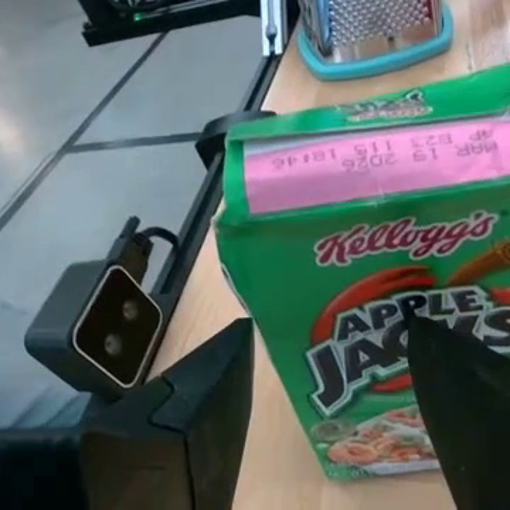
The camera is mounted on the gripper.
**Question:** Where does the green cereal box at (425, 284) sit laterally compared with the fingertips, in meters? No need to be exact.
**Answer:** Right: 0.02 m.

